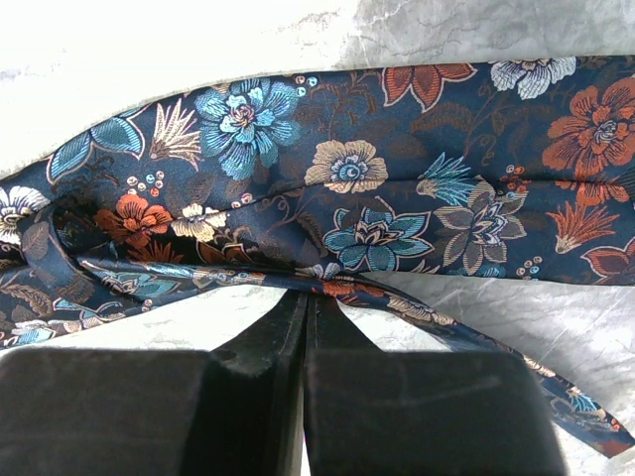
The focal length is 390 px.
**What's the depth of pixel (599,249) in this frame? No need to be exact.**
Roughly 139 mm

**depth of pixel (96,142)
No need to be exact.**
Roughly 116 mm

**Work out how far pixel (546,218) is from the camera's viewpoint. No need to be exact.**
Roughly 132 mm

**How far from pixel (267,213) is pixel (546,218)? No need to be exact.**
Roughly 95 mm

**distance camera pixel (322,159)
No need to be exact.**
Roughly 123 mm

